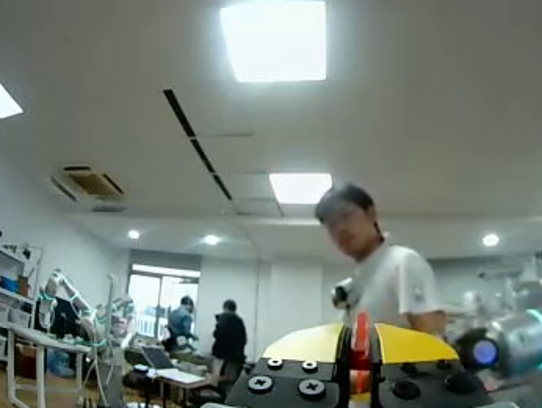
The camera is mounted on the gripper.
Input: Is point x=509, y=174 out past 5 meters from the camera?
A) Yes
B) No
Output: B
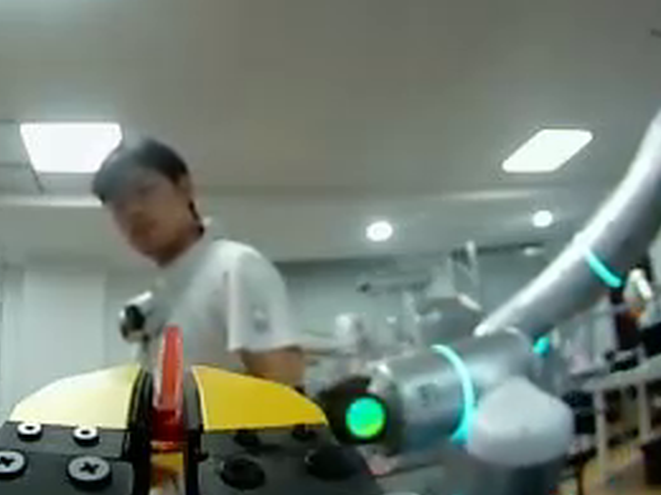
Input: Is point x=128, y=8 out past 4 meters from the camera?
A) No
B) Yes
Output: A
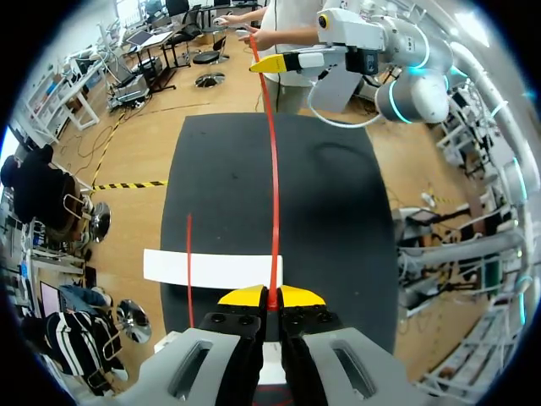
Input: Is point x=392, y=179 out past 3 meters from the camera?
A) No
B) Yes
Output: A
